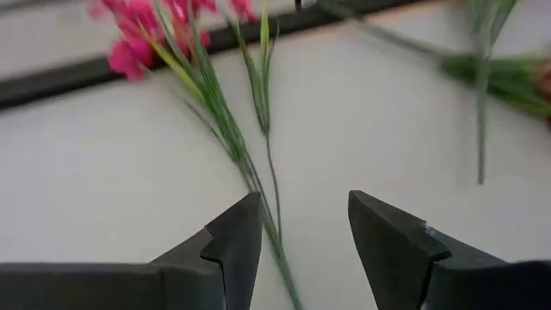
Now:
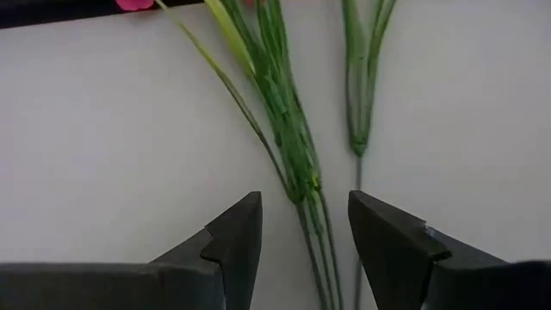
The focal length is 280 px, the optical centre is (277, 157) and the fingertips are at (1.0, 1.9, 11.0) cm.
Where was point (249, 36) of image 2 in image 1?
[199, 84]
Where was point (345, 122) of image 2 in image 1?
[257, 118]
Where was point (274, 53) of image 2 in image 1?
[213, 90]
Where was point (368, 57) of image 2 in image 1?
[263, 81]
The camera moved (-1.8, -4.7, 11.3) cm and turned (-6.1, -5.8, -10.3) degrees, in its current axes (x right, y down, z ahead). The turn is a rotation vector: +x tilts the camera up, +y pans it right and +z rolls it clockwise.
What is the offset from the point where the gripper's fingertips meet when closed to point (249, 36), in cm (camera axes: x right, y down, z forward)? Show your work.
Match in image 1: (199, 84)
Lens distortion: small
Without the rotation = (199, 84) rotated by (6.1, 5.8, 10.3) degrees = (244, 43)
Shift in y = 43 - 36 = 7 px, too small to triangulate
Depth ~ 13.9 cm
Right of the camera = (x - centre x) * depth / focal length = (249 - 277) * 13.9 / 280 = -1.4 cm
Down from the camera = (y - centre y) * depth / focal length = (36 - 157) * 13.9 / 280 = -6.0 cm
From the fingertips = (right, down, depth) - fingertips = (-1.4, -6.0, 13.9) - (1.0, 1.9, 11.0) = (-2.4, -7.9, 2.9) cm
Would the fingertips close on that exact spot? no
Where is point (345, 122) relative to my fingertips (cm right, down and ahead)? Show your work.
Match in image 1: (257, 118)
Lens distortion: small
Without the rotation = (257, 118) rotated by (6.1, 5.8, 10.3) degrees = (295, 87)
Shift in x = 295 - 345 = -50 px
Pixels from centre = 295 - 277 = 18 px
Depth = (focal length * move right - pixels from centre * move ahead) / shift = (280 * (-1.8) - 18 * 11.3) / (-50) = (-504 - 203.4) / (-50) = -707.4 / (-50) = 14.1 cm
Right of the camera = (x - centre x) * depth / focal length = (345 - 277) * 14.1 / 280 = 3.4 cm
Down from the camera = (y - centre y) * depth / focal length = (122 - 157) * 14.1 / 280 = -1.8 cm
From the fingertips = (right, down, depth) - fingertips = (3.4, -1.8, 14.1) - (1.0, 1.9, 11.0) = (2.4, -3.7, 3.1) cm
Would the fingertips close on that exact spot? no
